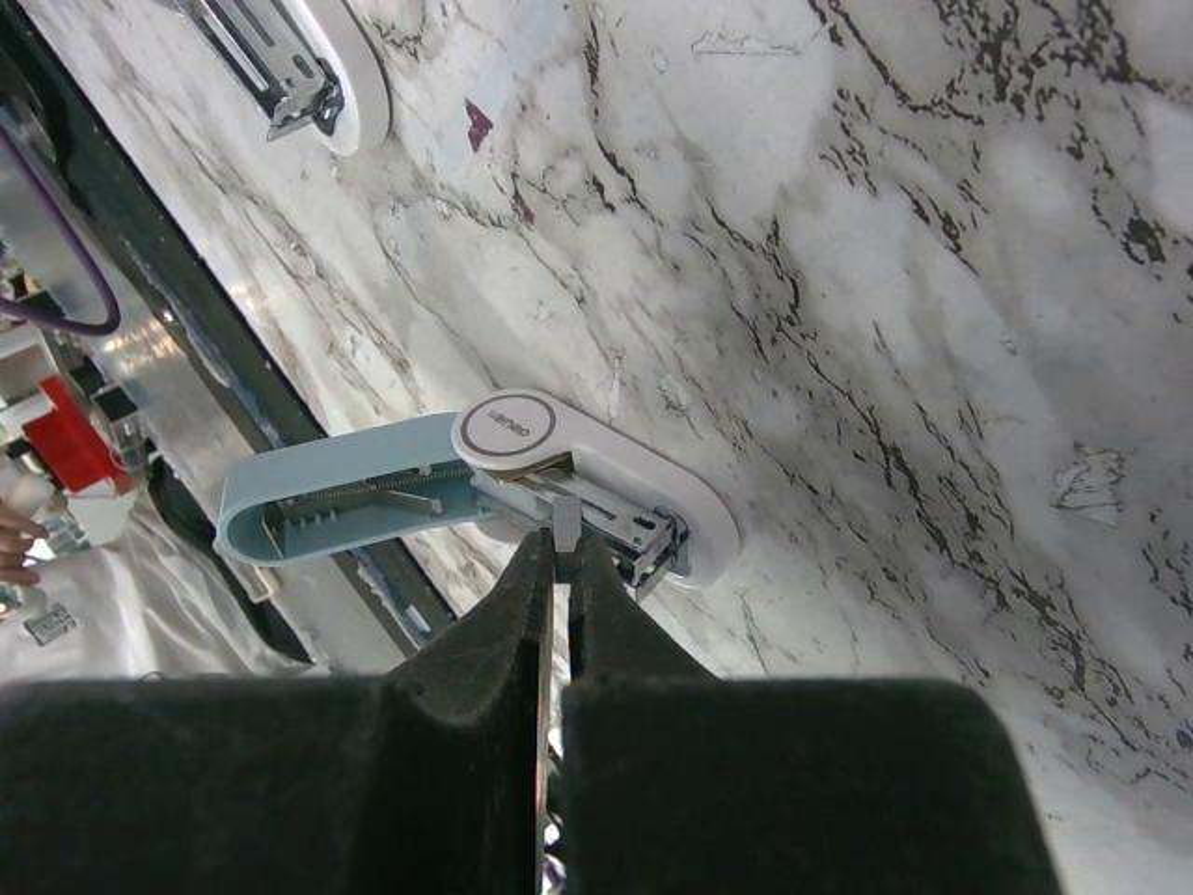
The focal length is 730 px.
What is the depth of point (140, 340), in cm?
50.8
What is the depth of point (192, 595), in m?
1.02
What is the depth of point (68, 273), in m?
0.58
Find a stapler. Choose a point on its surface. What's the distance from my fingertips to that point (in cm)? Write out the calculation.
Where the fingertips would meet: at (573, 548), depth ~ 14.9 cm
Stapler: at (524, 457), depth ~ 15.5 cm
Forward = object depth - fingertip depth = 15.5 - 14.9 = 0.6 cm
Right of the fingertips ~ -1.1 cm
Down from the fingertips ~ -1.8 cm
Total distance = sqrt(forward**2 + right**2 + down**2) = sqrt(0.6**2 + (-1.1)**2 + (-1.8)**2) = 2.2 cm
